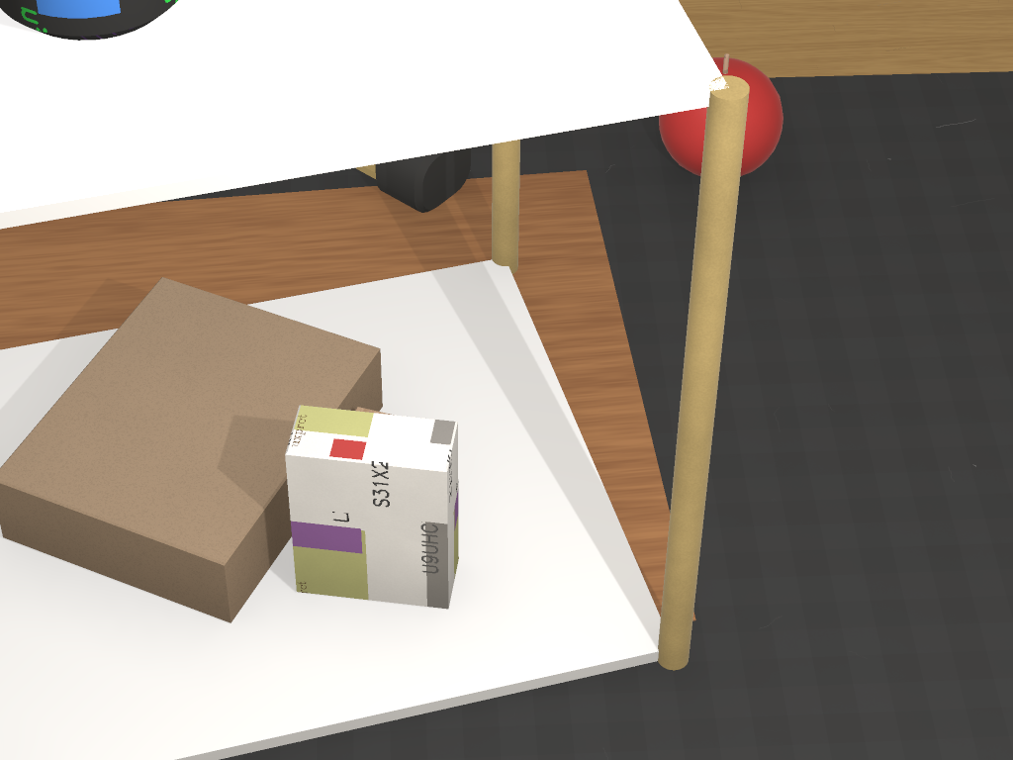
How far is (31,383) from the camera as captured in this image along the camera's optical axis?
100.5 cm

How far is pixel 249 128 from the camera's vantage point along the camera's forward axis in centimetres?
69.1

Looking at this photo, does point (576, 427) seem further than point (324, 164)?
Yes

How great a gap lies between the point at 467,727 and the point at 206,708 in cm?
10.2

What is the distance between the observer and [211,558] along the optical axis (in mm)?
885

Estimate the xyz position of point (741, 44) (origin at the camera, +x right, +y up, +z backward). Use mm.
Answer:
(286, 409, -2762)

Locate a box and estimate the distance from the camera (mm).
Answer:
(374, 506), 877 mm

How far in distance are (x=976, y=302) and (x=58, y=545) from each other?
43.7cm

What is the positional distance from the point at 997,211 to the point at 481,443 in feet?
0.986

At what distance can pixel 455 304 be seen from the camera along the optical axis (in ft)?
3.428

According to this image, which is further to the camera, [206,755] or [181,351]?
[181,351]

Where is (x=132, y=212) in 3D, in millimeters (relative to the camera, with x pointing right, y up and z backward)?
(-181, 81, -1098)

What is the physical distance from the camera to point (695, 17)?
2.801 m

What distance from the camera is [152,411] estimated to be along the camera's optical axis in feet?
3.090

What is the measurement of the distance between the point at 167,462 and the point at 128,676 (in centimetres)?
8.9

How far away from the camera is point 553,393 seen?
3.294ft

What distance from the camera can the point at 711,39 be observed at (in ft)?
9.084
